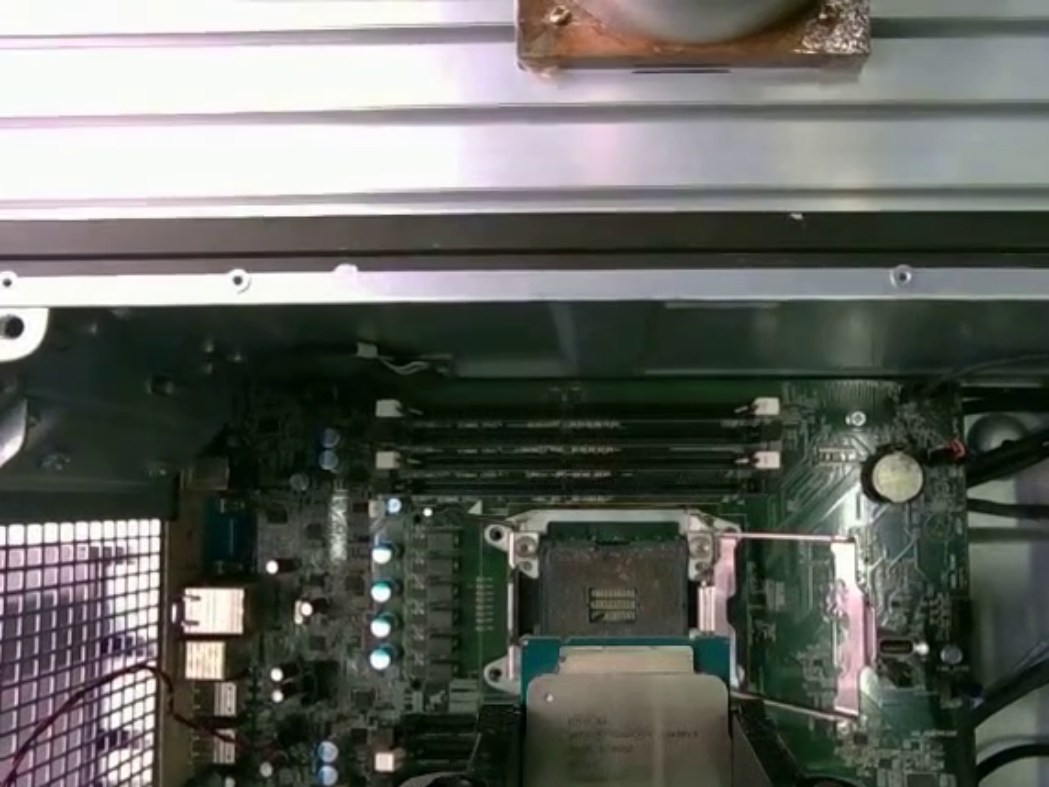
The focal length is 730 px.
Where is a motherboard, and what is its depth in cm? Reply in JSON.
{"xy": [413, 523], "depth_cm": 29.6}
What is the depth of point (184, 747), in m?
0.271
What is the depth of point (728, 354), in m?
0.261
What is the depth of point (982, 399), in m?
0.310
